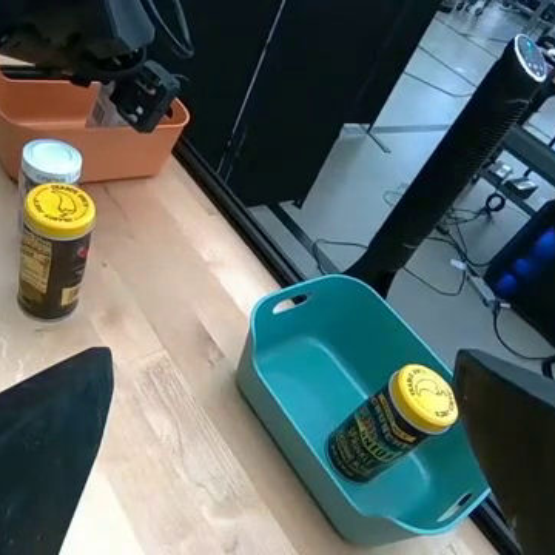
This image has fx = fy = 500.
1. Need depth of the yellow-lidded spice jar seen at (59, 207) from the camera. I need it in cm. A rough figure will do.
35 centimetres, roughly.
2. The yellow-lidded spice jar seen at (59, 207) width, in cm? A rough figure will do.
Something like 5 centimetres.
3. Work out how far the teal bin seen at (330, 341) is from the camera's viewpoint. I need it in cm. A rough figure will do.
Looks like 48 centimetres.
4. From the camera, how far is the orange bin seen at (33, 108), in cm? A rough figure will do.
About 57 centimetres from the camera.
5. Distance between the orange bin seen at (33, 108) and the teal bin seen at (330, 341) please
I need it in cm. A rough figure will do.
Close to 42 centimetres.
